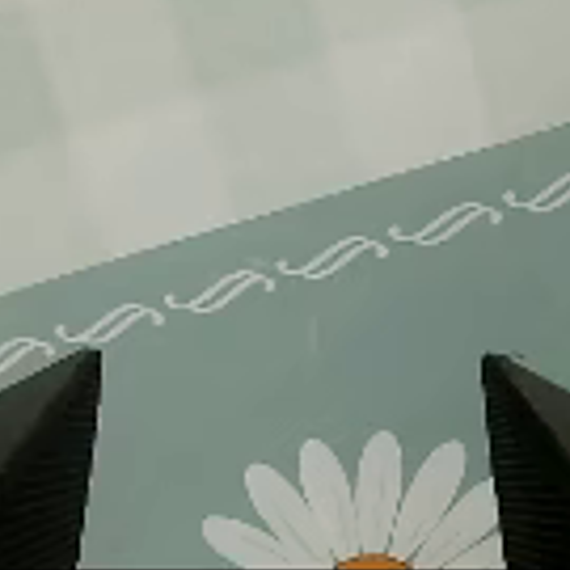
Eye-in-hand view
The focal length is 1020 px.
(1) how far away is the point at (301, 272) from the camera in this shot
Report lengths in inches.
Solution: 11.7in.
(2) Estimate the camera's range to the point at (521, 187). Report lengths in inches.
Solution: That's 11.4in.
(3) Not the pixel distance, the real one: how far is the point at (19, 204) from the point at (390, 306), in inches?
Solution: Estimated: 4.4in.
